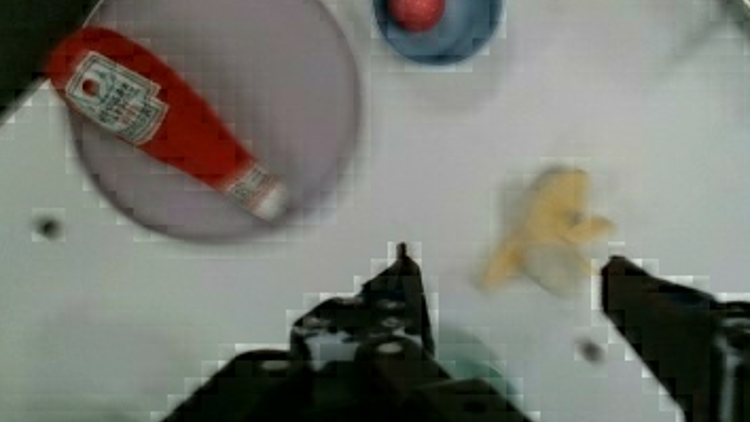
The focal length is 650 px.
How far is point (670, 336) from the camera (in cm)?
13.9
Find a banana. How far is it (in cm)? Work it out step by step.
Location: (549, 232)
Endpoints: (524, 223), (588, 261)
Span in pixels = sqrt((588 - 524)^2 + (261 - 223)^2) = 74 px
Actual span ≈ 6.7 cm
Distance = focal length * actual span / span in pixels = 650 * 6.7 / 74 = 58.9 cm
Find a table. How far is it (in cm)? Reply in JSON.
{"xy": [672, 111], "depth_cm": 59.4}
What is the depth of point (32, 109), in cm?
58.8
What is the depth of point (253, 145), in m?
0.590
